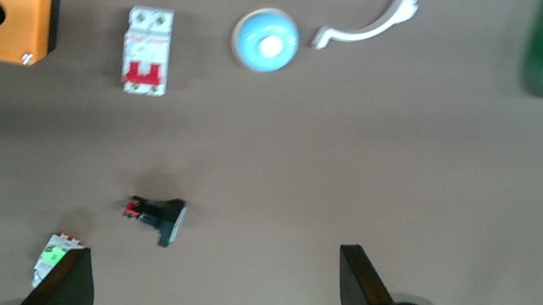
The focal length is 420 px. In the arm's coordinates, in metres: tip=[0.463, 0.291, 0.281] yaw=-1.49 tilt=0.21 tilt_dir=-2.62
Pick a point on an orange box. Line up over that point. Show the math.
Orange box: at (0, 7)
Going straight down, the gripper lands at: (205, 75)
Offset right in the picture ≈ -0.169 m
Offset up in the picture ≈ 0.079 m
Picture right, in the arm's axes = (cos(yaw), sin(yaw)) = (cos(-1.49), sin(-1.49)) = (0.081, -0.997)
Picture up, in the arm's axes = (-sin(yaw), cos(yaw)) = (0.997, 0.081)
Move = offset right × picture right + offset up × picture up = -0.169 × (0.081, -0.997) + 0.079 × (0.997, 0.081) = (0.065, 0.175) m
Target = tip + move = (0.463, 0.291) + (0.065, 0.175) = (0.528, 0.466) m
Length of the move = √(0.065² + 0.175²) = 0.187 m
Lined up already (within 0.02 m)? 0.187 ≥ 0.02, so no
